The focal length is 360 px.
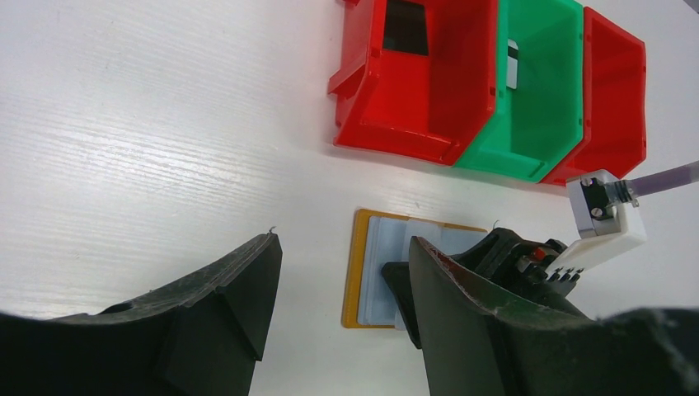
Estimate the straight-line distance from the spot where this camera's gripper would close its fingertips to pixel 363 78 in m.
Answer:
0.137

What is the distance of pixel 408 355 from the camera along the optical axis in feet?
1.096

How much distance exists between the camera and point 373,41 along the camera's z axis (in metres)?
0.241

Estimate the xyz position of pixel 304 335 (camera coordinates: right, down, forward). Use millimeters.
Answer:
(-40, 107, 288)

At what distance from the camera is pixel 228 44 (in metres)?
0.271

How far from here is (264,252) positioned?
0.408 ft

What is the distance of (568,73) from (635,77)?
0.419ft

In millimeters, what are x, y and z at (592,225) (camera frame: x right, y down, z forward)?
(137, 13, 204)

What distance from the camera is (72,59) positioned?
227mm

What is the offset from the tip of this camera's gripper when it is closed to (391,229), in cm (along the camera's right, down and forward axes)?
(3.9, 0.9, 17.9)

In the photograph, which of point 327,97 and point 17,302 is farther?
point 327,97

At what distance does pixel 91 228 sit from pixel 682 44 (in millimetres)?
886

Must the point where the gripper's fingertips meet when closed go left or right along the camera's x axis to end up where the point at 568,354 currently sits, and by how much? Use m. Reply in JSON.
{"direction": "right", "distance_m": 0.031}

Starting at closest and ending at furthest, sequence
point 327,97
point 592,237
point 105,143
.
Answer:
point 592,237 < point 105,143 < point 327,97

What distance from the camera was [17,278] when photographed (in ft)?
0.691

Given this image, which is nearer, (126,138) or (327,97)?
(126,138)

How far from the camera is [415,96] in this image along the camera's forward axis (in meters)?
0.347

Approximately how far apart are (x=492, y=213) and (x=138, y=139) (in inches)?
13.29

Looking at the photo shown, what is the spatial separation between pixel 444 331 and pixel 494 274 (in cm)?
14.5

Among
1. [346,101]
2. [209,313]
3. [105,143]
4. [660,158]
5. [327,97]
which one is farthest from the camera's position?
[660,158]

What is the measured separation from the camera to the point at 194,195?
0.256 metres

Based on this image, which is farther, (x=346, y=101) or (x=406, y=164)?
(x=406, y=164)

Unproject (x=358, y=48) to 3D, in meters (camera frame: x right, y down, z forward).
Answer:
(0.003, -0.114, 0.264)

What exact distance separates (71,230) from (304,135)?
17.2 cm

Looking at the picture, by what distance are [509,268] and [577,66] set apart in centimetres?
25.1

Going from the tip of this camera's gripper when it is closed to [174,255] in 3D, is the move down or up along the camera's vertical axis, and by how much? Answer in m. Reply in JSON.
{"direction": "down", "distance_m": 0.021}

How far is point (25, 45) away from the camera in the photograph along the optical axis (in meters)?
0.217
